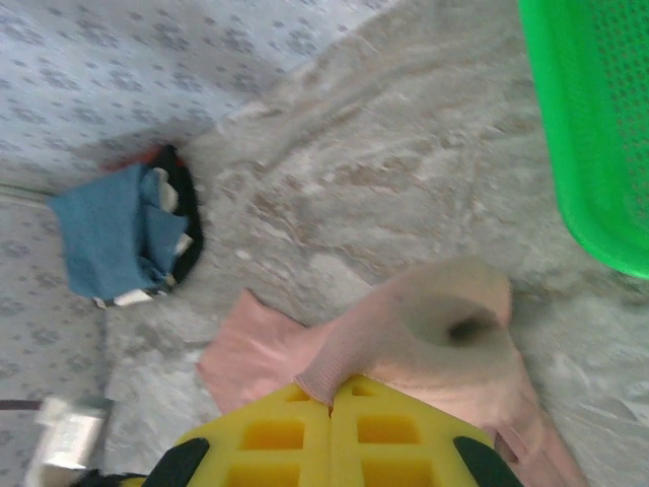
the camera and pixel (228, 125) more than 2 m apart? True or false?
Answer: False
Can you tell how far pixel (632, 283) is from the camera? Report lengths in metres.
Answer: Roughly 0.320 m
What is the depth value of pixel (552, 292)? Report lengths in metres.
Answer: Roughly 0.353 m
